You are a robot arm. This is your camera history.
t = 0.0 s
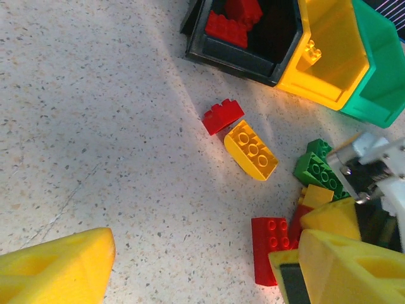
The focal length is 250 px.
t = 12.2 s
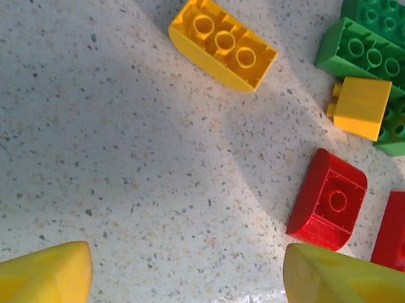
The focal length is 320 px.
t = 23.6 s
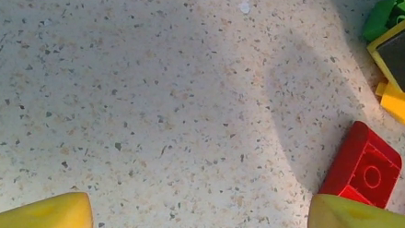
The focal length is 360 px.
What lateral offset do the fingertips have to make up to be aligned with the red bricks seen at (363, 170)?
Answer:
right 0.099 meters
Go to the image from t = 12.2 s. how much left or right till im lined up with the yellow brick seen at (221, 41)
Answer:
right 0.021 meters
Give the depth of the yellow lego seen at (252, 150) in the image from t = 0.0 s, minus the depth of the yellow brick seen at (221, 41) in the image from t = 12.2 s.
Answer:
0.077 meters
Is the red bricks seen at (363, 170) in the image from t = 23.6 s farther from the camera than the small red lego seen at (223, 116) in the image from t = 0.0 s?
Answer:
no
